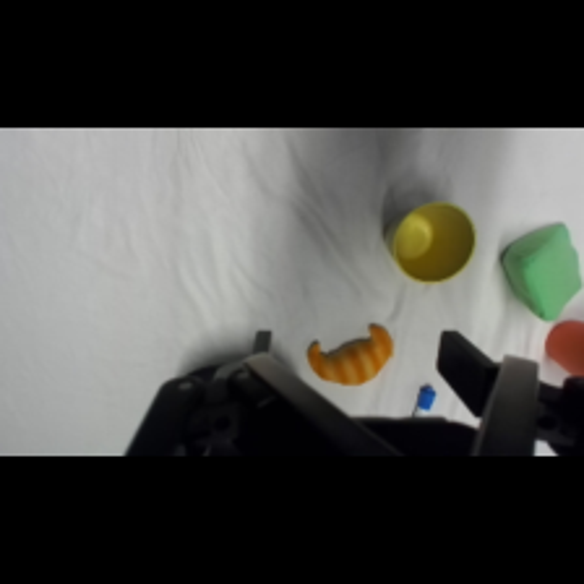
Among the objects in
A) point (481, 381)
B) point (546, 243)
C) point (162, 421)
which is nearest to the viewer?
point (162, 421)

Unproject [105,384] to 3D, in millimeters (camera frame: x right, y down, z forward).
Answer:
(-261, 124, 439)

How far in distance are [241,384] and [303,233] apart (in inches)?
11.71

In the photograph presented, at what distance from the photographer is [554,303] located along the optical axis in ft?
1.113

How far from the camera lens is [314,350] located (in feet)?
1.358

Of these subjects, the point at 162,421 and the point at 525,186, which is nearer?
the point at 162,421

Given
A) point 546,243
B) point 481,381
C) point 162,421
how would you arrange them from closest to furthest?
1. point 162,421
2. point 481,381
3. point 546,243

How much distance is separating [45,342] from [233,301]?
0.264 metres

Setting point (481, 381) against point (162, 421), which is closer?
point (162, 421)

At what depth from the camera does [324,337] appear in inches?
16.32

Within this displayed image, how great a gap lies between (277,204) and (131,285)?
21.3 centimetres

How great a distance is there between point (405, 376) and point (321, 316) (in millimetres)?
142

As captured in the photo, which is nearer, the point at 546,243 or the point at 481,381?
the point at 481,381

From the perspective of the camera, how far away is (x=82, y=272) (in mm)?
400

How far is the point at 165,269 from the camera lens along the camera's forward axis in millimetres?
397

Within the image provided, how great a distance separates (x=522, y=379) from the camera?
0.315 ft

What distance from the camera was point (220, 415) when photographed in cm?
10.1

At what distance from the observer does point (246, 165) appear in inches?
14.32

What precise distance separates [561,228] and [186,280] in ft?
1.437

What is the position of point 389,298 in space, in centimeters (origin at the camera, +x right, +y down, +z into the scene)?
(12.2, 0.3, 39.8)

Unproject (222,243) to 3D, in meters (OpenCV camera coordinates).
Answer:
(-0.086, -0.064, 0.387)

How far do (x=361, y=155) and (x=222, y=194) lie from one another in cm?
16.5

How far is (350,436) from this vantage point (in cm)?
7.4
